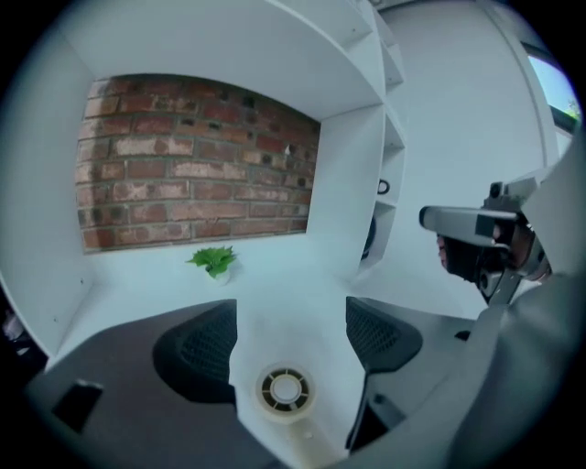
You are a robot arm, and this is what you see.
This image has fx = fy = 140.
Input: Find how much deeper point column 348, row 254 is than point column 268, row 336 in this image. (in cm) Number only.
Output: 19.5
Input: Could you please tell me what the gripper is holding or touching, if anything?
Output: The gripper doesn't appear to be holding anything between its open fingers.
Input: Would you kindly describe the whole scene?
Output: The view looks into a white alcove with a red brick panel at the back and a small green leafy plant in front of it. Two dark gripper fingers reach in from the bottom, with a round slotted fitting visible between them. On the right are white shelves, another mechanical device and part of a window.
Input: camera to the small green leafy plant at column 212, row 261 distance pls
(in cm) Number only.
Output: 29.0
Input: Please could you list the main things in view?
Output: Brick panel, leafy plant, round slotted fitting, white shelves, gripper fingers, another mechanical device, window
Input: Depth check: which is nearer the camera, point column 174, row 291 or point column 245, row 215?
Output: point column 174, row 291
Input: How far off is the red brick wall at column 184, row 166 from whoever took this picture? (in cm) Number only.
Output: 31.3
